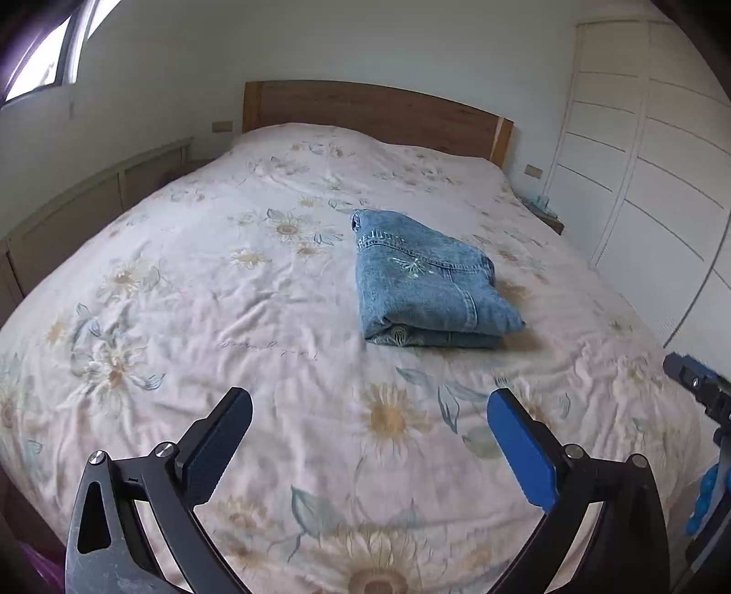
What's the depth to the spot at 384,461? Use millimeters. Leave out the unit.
246
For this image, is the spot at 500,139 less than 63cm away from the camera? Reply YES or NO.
NO
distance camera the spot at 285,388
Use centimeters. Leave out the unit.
29.5
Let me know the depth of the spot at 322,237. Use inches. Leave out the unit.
23.0
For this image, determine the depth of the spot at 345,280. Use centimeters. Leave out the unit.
46.9
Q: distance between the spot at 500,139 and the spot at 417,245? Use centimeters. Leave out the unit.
174.4
